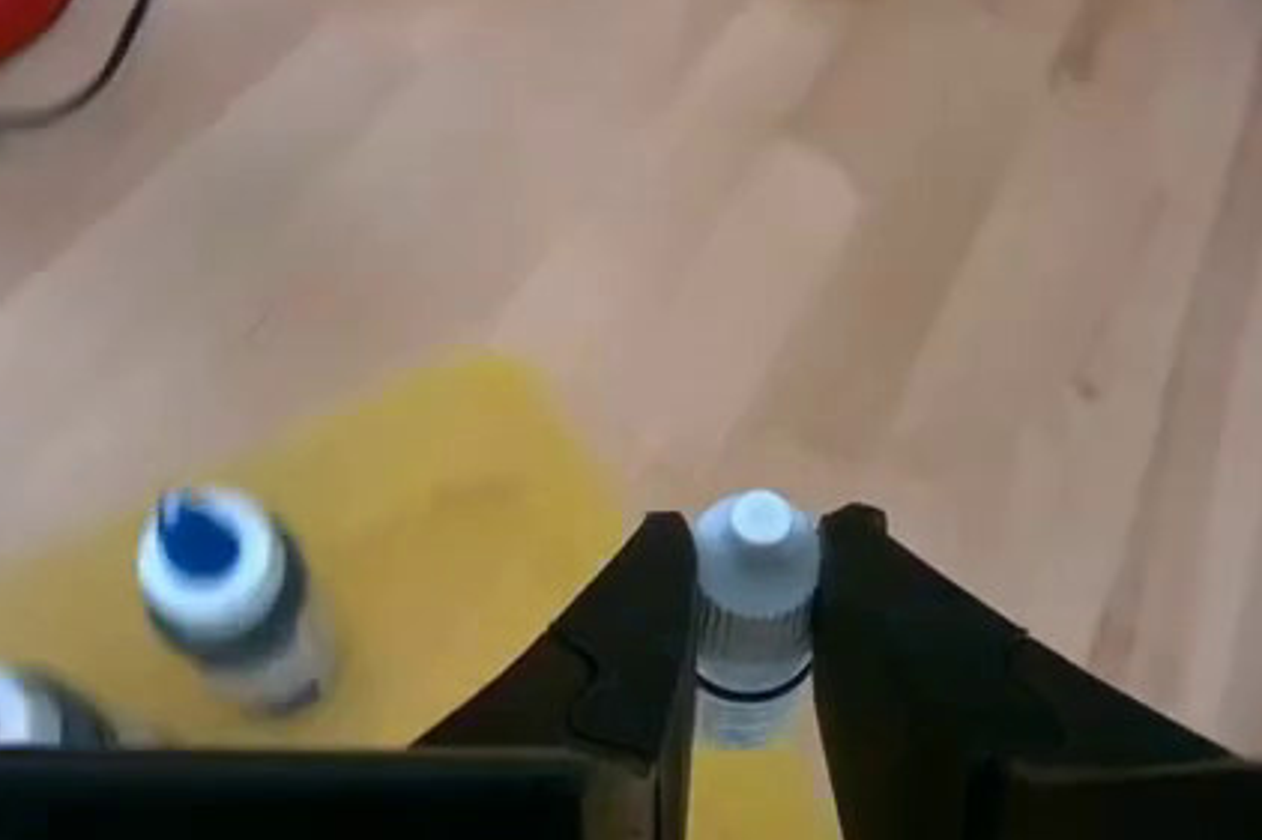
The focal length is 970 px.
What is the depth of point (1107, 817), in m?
0.040
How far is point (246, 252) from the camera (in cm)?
34.8
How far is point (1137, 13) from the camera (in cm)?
50.7
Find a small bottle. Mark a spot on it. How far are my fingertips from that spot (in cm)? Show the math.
Where the fingertips would meet: pixel (721, 559), depth ≈ 11.0 cm
Small bottle: pixel (758, 542), depth ≈ 9.2 cm
Forward = object depth - fingertip depth = 9.2 - 11.0 = -1.8 cm
Right of the fingertips ≈ 0.2 cm
Down from the fingertips ≈ -0.5 cm
Total distance = √(forward² + right² + down²) = √((-1.8)² + 0.2² + (-0.5)²) = 1.9 cm
